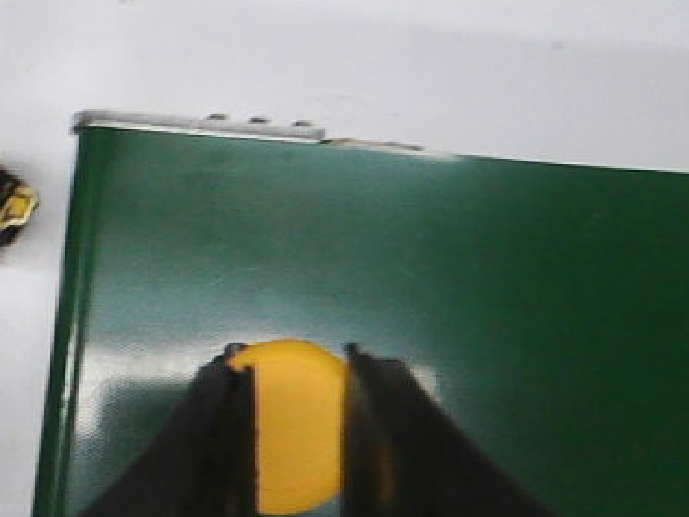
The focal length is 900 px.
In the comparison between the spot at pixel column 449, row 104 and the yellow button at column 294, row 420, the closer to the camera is the yellow button at column 294, row 420.
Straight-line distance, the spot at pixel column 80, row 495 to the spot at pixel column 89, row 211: 8.4 centimeters.
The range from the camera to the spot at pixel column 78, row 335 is 27.1 centimeters.
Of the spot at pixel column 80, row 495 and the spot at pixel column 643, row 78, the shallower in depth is the spot at pixel column 80, row 495.
